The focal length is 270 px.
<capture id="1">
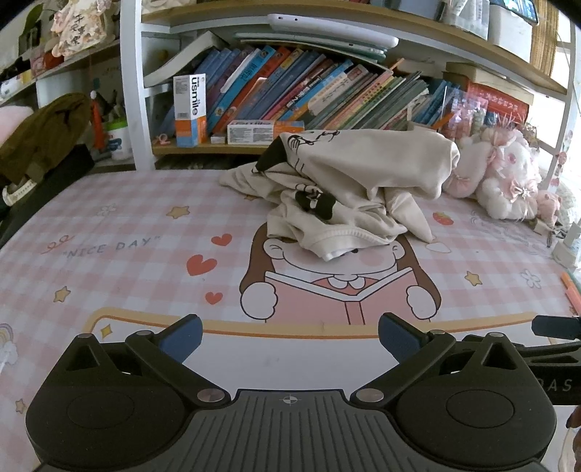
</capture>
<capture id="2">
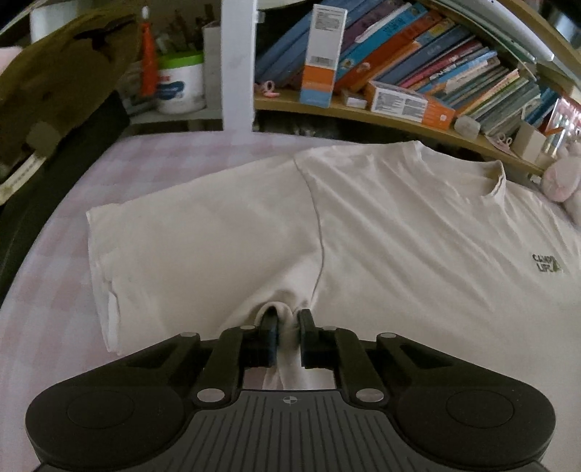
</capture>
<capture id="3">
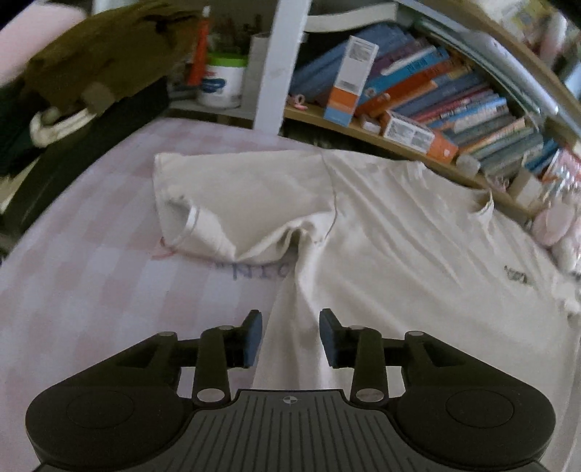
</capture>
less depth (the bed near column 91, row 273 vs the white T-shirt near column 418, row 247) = The bed
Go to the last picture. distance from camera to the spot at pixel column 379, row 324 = 19.9 cm
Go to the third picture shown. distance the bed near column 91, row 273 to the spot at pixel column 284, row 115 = 34.9 cm
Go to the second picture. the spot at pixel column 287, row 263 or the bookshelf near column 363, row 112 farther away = The bookshelf near column 363, row 112
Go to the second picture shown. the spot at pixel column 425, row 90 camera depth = 35.4 cm
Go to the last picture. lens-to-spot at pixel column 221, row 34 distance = 41.6 cm
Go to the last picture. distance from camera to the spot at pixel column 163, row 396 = 5.5 cm
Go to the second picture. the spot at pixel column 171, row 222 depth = 20.5 cm
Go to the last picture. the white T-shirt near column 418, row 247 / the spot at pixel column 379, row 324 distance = 12.3 cm
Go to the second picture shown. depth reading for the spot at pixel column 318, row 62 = 28.0 cm
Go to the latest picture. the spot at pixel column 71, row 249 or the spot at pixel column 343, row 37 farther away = The spot at pixel column 343, row 37
